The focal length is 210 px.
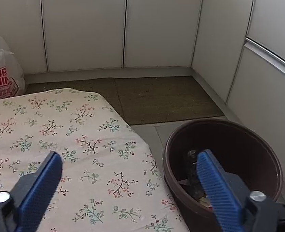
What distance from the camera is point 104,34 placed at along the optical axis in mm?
972

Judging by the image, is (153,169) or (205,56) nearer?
(153,169)

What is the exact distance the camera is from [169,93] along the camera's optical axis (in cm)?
111.0

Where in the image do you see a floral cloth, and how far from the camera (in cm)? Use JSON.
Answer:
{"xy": [83, 187], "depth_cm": 34.7}

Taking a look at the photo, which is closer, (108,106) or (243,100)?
(108,106)

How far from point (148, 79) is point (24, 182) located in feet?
3.810

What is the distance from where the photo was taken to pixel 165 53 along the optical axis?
112.0 cm

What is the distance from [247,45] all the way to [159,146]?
53.1cm

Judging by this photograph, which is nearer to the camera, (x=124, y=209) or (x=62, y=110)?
(x=124, y=209)

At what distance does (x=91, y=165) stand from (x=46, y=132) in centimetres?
14.6

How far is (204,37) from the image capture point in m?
1.014

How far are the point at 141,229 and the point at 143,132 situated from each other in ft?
1.885

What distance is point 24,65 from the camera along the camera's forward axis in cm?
95.2

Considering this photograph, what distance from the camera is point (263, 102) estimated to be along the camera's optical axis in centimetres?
68.1

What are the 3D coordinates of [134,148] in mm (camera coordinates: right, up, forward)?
(-17, -68, 439)

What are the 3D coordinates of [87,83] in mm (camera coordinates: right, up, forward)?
(-302, 176, 1120)

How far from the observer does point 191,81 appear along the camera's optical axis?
1.238 meters

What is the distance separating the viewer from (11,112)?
0.480 metres

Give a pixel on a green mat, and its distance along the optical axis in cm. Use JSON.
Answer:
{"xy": [161, 98], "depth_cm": 107.1}
